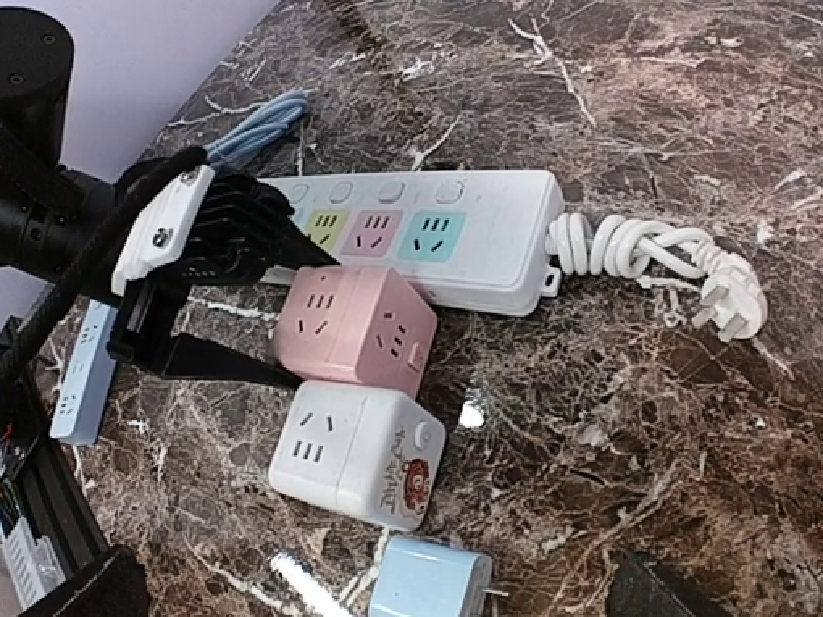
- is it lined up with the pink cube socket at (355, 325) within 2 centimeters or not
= nope
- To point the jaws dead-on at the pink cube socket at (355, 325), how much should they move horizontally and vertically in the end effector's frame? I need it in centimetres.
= 1.2 left / 3.1 down
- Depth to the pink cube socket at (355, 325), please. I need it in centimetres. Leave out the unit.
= 25.6
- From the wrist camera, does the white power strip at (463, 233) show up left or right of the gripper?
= right
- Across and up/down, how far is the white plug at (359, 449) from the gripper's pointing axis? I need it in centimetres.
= 0.9 left / 6.3 down
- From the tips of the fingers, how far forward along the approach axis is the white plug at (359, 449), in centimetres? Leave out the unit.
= 11.5
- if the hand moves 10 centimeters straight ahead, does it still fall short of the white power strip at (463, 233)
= yep
